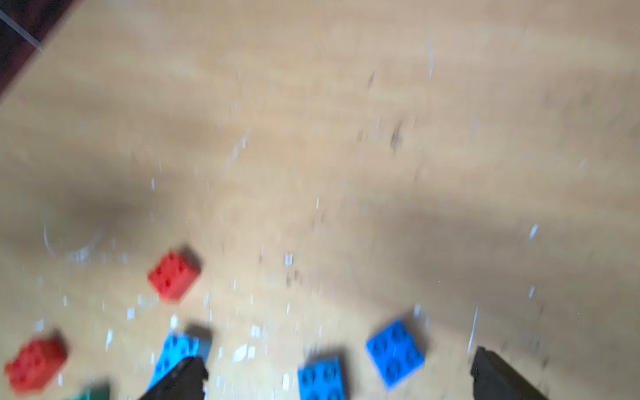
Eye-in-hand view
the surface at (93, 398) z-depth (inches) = 9.8
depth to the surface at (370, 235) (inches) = 10.2
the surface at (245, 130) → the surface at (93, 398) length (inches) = 10.4
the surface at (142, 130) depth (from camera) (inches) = 14.9
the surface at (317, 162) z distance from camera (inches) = 11.8
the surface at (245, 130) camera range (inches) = 13.3
